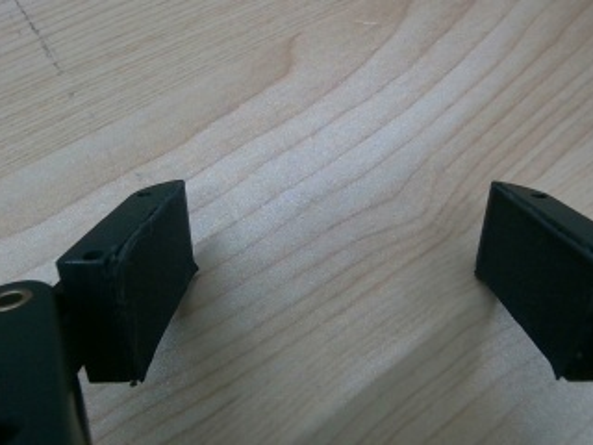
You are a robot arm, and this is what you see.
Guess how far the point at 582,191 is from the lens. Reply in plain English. The point at 582,191 is at a depth of 11 centimetres.
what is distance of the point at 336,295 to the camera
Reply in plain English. The distance from the camera to the point at 336,295 is 10 centimetres.
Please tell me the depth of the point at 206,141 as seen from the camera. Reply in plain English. In camera coordinates, the point at 206,141 has a depth of 12 centimetres.
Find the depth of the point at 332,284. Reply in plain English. As far as I can tell, the point at 332,284 is 10 centimetres from the camera.
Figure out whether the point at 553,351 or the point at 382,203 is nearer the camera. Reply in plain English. Comparing the point at 382,203 with the point at 553,351, the nearer to the camera is the point at 553,351.
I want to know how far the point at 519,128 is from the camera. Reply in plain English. In this image, the depth of the point at 519,128 is roughly 12 centimetres.
